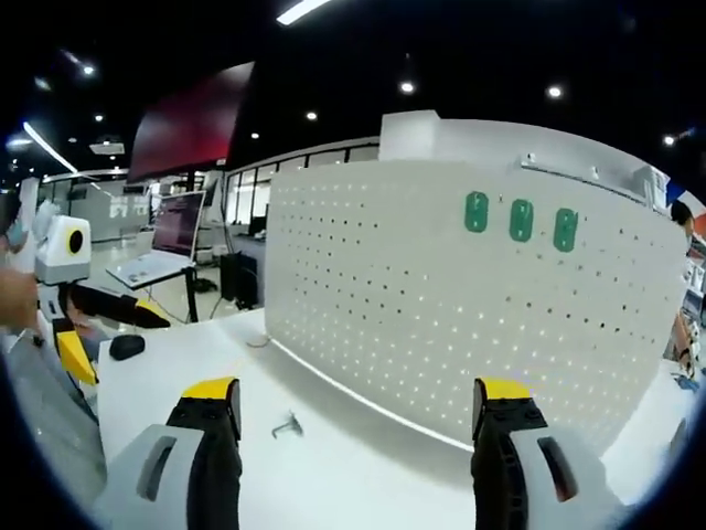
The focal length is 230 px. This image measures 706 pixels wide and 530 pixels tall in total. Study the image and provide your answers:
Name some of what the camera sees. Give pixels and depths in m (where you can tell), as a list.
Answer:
- dark mouse (127, 346)
- pegboard (463, 320): 0.244 m
- laptop (166, 239): 0.654 m

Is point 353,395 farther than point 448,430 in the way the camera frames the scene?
Yes

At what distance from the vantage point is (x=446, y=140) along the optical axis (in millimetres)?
2384

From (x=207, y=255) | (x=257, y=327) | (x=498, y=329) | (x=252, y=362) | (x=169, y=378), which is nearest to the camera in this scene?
(x=498, y=329)

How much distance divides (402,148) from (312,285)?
2.643 m

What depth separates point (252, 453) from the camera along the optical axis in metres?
0.210

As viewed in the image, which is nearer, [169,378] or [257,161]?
[169,378]

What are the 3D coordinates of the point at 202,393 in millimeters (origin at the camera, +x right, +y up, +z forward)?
(-67, -52, 75)

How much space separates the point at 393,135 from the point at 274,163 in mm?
3621

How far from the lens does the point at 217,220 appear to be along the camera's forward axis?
443.0cm

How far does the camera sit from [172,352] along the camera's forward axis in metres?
0.359

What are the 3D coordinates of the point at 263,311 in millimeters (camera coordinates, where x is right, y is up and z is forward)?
(-278, -115, 650)

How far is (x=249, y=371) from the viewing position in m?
0.380

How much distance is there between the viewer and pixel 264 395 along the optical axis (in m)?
0.327

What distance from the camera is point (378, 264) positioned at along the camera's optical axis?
30.7 cm

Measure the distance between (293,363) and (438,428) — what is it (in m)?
0.297

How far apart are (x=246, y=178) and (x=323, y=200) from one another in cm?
636.9

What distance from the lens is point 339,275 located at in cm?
35.2
